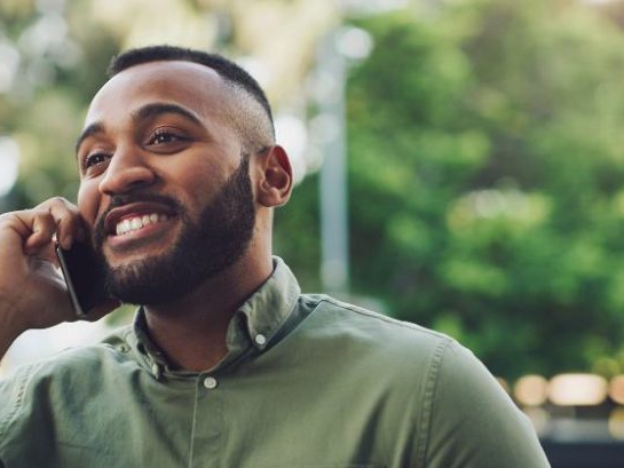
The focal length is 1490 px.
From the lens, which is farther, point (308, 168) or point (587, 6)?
point (587, 6)

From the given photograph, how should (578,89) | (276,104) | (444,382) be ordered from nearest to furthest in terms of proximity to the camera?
(444,382) → (276,104) → (578,89)

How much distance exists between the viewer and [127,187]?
7.95 ft

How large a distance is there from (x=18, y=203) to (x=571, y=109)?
31.7 feet

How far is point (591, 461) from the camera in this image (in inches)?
440

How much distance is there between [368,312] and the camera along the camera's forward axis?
2.47 m

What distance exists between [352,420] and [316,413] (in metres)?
0.07

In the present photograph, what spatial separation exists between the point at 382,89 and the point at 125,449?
21467 millimetres

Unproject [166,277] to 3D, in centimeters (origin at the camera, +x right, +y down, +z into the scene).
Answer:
(-23, 7, 240)

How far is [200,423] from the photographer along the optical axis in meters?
2.31

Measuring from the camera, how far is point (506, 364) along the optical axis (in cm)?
2426

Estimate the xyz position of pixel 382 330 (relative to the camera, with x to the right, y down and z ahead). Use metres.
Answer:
(0.11, 0.15, 2.37)

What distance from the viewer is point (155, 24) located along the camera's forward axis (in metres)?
21.8

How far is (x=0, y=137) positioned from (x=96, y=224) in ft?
70.4

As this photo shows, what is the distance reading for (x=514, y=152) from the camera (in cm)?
2547

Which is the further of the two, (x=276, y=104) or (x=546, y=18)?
(x=546, y=18)

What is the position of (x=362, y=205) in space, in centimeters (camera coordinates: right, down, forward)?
(79, -45, 2351)

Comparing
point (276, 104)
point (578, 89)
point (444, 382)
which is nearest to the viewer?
point (444, 382)

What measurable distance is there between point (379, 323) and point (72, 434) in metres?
0.52

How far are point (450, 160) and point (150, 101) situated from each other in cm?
2074

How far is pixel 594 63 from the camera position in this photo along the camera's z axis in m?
26.3

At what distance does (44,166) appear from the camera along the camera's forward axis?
2162 centimetres

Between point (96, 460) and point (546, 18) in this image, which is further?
point (546, 18)
